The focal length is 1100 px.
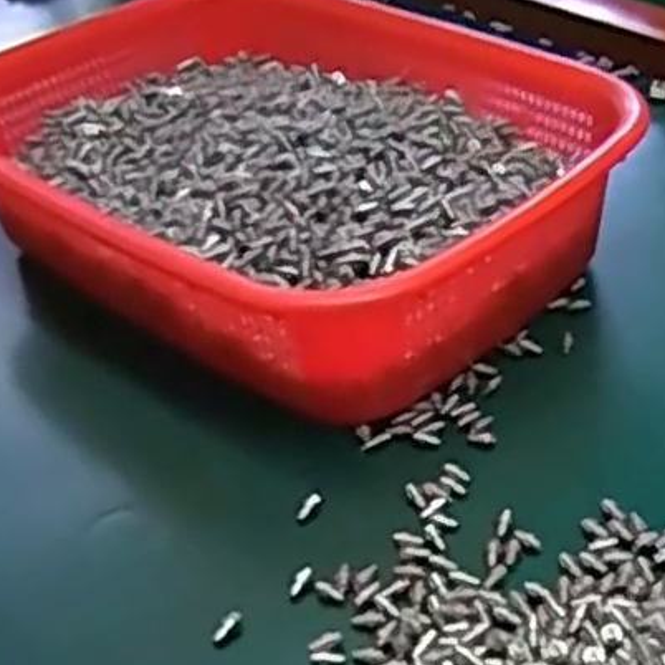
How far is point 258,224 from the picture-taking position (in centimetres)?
43.6

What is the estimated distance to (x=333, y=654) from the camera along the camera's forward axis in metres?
0.323

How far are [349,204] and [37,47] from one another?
0.198 m

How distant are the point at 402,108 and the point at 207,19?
135 millimetres

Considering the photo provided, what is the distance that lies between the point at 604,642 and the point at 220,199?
23.6 cm

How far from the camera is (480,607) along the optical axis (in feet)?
1.077

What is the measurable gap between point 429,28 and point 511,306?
17.2cm

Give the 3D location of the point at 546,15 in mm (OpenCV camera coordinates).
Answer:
(134, -198, 673)

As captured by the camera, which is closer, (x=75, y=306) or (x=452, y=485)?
(x=452, y=485)

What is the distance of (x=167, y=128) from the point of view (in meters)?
0.517

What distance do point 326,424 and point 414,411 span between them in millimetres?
32

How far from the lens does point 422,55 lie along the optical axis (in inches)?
20.80

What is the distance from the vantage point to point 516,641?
312 millimetres

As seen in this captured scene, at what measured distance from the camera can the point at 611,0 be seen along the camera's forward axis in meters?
0.656

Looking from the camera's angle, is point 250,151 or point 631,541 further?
point 250,151

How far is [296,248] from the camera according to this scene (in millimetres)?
421

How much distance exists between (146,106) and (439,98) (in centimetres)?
13.9

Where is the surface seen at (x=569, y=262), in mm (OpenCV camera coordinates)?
(97, -29, 439)

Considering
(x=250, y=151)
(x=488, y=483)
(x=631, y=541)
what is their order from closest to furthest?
(x=631, y=541) → (x=488, y=483) → (x=250, y=151)

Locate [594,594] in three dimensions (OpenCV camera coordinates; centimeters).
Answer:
(7.9, 7.9, 32.5)

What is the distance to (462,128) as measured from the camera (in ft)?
1.632

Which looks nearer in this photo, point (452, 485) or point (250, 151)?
point (452, 485)

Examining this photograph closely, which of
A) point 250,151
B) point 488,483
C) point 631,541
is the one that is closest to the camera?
point 631,541
